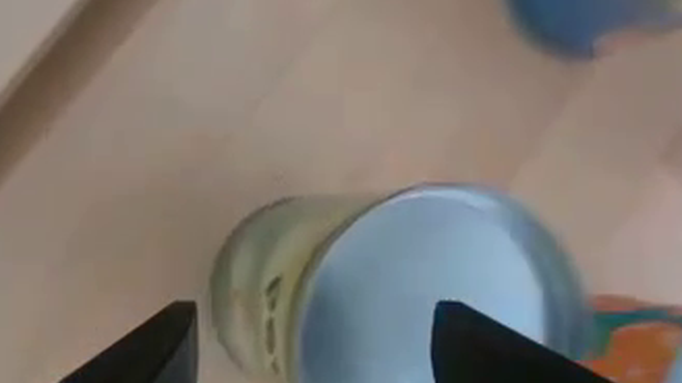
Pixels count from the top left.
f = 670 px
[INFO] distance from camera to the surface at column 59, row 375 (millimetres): 199
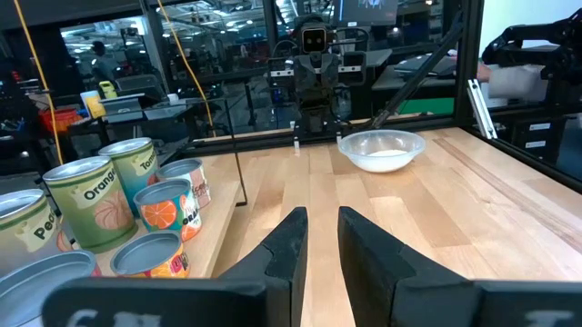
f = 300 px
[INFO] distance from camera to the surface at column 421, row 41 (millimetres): 3305
